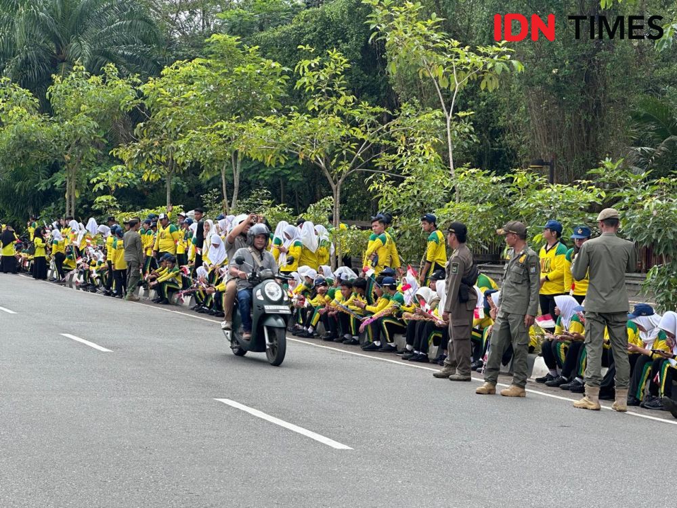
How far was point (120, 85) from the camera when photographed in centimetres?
3159

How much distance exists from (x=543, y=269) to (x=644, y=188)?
2.12 m

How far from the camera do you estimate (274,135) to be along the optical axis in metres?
20.4

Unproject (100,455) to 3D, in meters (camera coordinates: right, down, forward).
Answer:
(-1.68, 1.43, 7.01)

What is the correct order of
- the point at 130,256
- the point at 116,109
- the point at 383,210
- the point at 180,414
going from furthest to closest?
the point at 116,109 → the point at 130,256 → the point at 383,210 → the point at 180,414

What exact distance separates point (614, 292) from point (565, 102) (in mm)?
18005

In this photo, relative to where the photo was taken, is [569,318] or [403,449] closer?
[403,449]

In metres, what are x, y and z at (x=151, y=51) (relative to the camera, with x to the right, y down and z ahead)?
(-7.82, -8.45, 41.41)

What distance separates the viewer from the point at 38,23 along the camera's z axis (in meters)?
40.2

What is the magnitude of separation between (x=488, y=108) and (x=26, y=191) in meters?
20.7

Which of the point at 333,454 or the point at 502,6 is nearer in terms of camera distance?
the point at 333,454

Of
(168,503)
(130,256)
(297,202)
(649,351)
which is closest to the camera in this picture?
(168,503)

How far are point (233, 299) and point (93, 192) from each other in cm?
2885

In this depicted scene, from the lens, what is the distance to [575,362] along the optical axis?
11.9 m

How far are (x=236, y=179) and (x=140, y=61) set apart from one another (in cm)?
1848

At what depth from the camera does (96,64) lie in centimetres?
4003

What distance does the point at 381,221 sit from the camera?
16.5 m

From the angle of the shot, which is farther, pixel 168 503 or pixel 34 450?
pixel 34 450

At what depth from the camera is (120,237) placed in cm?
2484

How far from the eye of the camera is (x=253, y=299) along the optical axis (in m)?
12.4

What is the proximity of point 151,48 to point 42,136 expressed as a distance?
32.0ft

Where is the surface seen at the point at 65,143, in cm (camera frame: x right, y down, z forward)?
(-928, -374, 3366)

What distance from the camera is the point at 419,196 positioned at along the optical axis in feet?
59.7
